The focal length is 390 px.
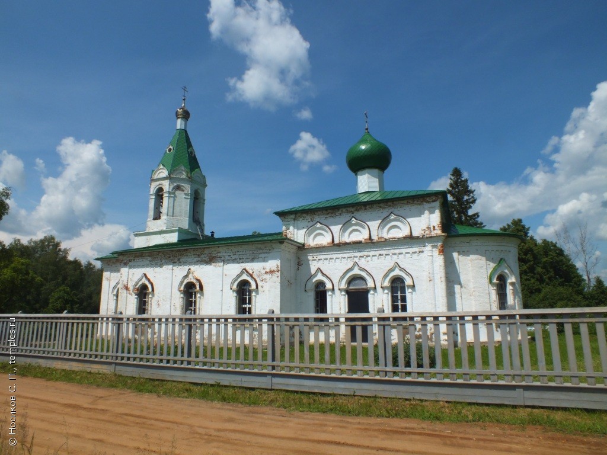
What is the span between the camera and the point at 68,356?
9.07m

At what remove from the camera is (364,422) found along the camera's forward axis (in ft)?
16.2

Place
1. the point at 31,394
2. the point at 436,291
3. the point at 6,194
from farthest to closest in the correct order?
the point at 6,194 > the point at 436,291 > the point at 31,394

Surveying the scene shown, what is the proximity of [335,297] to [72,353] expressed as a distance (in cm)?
914

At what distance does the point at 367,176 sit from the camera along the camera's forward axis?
1817 centimetres

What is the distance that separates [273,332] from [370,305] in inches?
328

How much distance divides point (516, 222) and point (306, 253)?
81.3 feet

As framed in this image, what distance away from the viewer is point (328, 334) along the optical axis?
6723mm

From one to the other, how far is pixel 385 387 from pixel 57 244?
51.4 metres

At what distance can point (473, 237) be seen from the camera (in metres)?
14.4

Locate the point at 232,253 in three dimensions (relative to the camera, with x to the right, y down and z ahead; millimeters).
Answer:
(-2955, 1076, 16359)

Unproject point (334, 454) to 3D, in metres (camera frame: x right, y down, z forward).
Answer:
(0.30, 2.26, 3.89)

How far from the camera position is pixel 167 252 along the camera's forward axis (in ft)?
58.3

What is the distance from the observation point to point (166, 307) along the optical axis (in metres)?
17.3

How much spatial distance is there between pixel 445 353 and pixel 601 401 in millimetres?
5645

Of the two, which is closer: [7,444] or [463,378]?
[7,444]

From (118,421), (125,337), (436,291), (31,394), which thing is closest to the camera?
(118,421)

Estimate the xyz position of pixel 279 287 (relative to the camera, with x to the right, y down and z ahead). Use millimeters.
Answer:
(-925, 2295, 15109)

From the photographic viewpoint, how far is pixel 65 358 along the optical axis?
29.8ft

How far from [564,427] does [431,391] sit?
1.69 metres

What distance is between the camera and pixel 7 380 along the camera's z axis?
8.18 meters

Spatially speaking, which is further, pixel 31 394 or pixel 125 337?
pixel 125 337

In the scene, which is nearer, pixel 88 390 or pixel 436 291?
pixel 88 390
